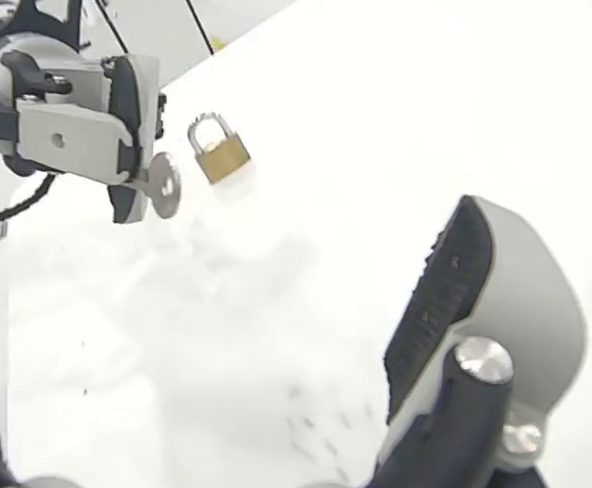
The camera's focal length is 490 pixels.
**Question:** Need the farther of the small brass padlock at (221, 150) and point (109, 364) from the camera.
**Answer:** small brass padlock at (221, 150)

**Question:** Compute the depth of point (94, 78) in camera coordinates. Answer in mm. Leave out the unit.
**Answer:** 199

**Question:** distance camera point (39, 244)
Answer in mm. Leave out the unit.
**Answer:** 490

